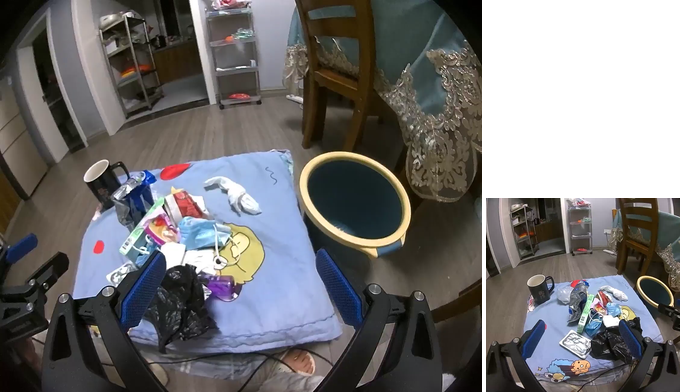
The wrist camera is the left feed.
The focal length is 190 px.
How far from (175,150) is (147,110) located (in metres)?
1.333

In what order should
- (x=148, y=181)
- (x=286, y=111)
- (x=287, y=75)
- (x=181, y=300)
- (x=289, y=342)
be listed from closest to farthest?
(x=181, y=300) → (x=289, y=342) → (x=148, y=181) → (x=287, y=75) → (x=286, y=111)

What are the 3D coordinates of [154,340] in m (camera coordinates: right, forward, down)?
(-0.134, 0.199, 0.216)

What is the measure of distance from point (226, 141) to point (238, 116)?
0.352 m

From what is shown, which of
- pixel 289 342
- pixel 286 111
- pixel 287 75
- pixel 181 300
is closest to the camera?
pixel 181 300

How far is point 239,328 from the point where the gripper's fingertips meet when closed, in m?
0.168

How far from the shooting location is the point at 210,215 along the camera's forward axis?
32.9 cm

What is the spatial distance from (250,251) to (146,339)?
23.4 cm

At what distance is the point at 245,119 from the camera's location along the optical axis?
1.179 meters

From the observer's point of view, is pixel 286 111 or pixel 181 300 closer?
pixel 181 300

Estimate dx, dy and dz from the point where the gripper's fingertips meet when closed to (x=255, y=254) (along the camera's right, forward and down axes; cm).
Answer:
(2.2, 16.8, 5.6)

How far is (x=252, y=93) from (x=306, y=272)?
150.6cm

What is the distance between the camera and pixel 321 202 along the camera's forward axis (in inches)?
19.88

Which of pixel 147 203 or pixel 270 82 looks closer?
pixel 147 203

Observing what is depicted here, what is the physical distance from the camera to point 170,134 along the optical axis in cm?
119.9

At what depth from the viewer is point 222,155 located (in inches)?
36.38

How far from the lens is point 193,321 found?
0.173 m

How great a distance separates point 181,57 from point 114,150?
236.1cm

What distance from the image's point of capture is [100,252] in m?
0.318

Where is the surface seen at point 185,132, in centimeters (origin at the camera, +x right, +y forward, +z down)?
(-38.5, 117.5, -45.8)

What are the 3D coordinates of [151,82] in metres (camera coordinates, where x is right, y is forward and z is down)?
(-1.261, 1.988, -1.637)

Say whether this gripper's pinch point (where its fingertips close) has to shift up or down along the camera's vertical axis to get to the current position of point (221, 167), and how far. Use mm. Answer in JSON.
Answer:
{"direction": "up", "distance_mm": 115}

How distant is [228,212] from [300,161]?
0.585 metres

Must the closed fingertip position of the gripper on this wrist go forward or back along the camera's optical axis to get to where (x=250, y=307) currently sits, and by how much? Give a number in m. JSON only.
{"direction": "forward", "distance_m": 0.107}

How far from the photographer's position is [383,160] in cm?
77.5

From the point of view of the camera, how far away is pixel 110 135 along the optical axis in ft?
5.002
